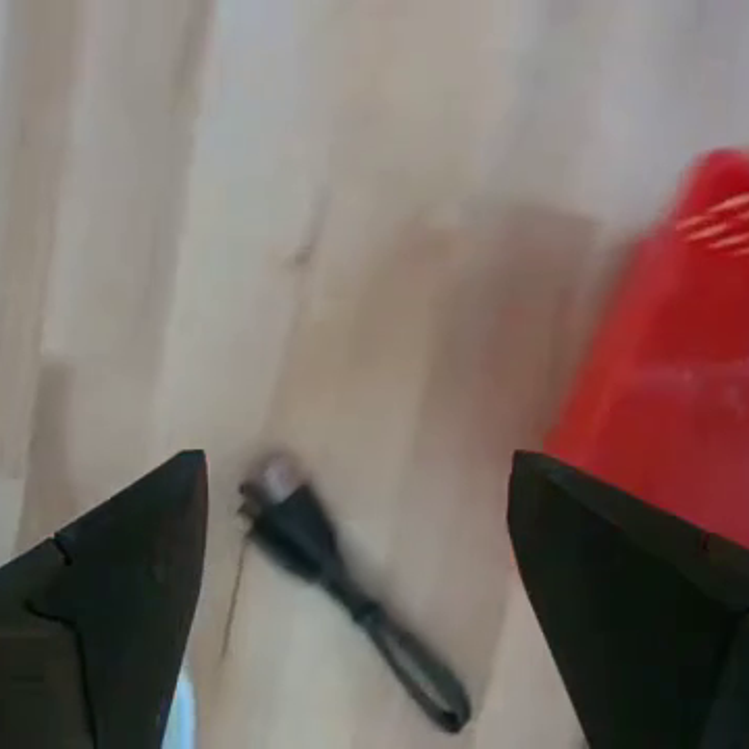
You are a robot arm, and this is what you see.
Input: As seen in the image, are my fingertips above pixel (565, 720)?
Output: yes
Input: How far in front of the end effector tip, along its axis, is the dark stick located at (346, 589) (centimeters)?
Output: 9.8cm
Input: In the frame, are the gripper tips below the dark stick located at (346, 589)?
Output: no
